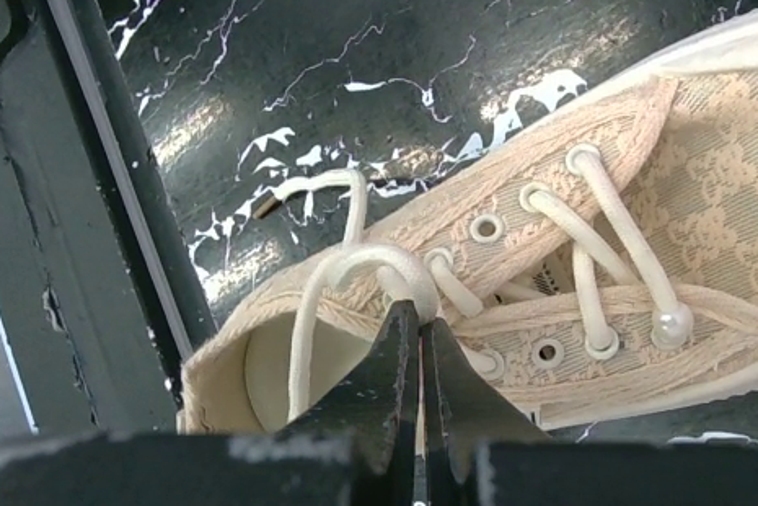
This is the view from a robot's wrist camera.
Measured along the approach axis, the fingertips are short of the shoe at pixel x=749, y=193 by 0.034m.
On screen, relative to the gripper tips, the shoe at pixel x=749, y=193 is higher.
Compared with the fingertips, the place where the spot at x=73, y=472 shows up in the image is lower.
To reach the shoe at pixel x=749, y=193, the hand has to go right.
